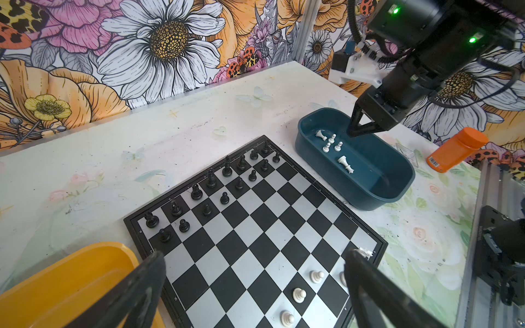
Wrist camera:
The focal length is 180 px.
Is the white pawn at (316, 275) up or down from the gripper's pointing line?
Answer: down
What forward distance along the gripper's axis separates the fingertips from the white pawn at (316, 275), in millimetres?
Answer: around 108 millimetres
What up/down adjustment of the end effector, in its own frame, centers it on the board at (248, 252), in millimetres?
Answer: 164 millimetres down
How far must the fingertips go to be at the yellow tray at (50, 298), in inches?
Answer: around 11.6 inches
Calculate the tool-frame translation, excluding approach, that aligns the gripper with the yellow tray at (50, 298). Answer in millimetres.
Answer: 243 millimetres to the left and 151 millimetres down
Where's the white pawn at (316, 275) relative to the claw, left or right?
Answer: right
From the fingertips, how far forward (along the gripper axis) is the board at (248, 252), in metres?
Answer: around 0.134 metres
